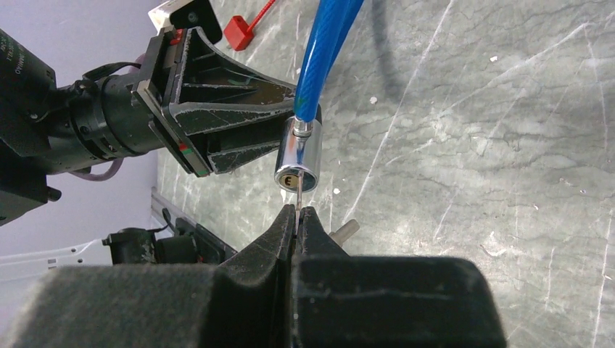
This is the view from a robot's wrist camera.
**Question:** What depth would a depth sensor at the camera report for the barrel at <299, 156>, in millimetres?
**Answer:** Its depth is about 164 mm.

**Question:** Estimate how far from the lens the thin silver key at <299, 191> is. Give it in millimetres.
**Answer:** That's 165 mm.

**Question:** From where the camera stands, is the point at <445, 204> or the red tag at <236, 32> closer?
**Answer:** It looks like the point at <445, 204> is nearer.

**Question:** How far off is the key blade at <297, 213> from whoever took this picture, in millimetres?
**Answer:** That's 131 mm.

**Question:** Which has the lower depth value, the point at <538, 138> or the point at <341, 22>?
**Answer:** Going with the point at <341, 22>.

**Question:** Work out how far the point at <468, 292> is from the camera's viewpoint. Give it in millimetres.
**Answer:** About 32 mm.

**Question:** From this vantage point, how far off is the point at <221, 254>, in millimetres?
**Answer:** Somewhere near 496 mm.

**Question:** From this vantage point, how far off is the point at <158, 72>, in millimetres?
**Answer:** The depth is 198 mm.

